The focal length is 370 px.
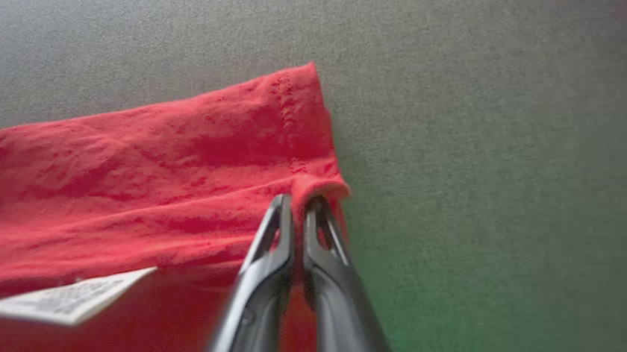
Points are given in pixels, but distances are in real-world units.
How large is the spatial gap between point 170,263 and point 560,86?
175 millimetres

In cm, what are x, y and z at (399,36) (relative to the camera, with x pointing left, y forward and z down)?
(-4.3, 18.4, -6.9)

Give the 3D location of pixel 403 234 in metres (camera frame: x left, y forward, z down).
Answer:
(-0.036, 0.148, 0.023)

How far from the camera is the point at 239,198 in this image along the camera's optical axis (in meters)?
0.134

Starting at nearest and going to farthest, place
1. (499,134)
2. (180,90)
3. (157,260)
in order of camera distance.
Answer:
(157,260) → (499,134) → (180,90)

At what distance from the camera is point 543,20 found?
0.179 m

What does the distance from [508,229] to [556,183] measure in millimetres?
27

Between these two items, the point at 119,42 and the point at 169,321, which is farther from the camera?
the point at 119,42

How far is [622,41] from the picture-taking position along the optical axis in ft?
0.554

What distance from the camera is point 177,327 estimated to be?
0.128 meters

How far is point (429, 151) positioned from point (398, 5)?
3.39 inches

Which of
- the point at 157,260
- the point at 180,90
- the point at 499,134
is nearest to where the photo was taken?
the point at 157,260

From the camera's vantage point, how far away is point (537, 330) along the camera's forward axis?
0.434 ft

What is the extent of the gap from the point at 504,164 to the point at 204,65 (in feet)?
0.499

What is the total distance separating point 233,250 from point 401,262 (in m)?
0.066

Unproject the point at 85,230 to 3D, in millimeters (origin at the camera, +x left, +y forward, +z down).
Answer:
(87, 135, 21)

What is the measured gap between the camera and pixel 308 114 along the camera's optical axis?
14.8 centimetres

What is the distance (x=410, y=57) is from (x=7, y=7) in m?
0.295

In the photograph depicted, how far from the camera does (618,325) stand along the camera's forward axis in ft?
0.424

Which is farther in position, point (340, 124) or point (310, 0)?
point (310, 0)

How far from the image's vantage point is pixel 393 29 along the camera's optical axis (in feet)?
0.613

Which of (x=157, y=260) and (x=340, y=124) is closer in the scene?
(x=157, y=260)

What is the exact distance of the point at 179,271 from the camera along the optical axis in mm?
123
